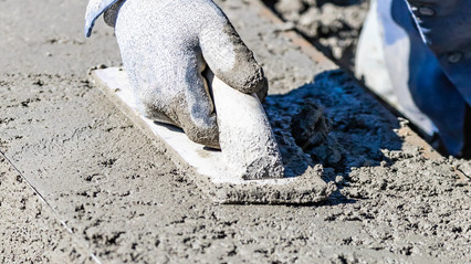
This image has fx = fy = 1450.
1. Let's figure out how wide the wooden float trowel at (236, 152) is.
10 centimetres
2. How far are the wooden float trowel at (236, 152) and the white work glove at (181, 56) from each other?
10 centimetres
3. What depth would a depth sensor at the camera report for the wooden float trowel at (236, 152)?
134 centimetres
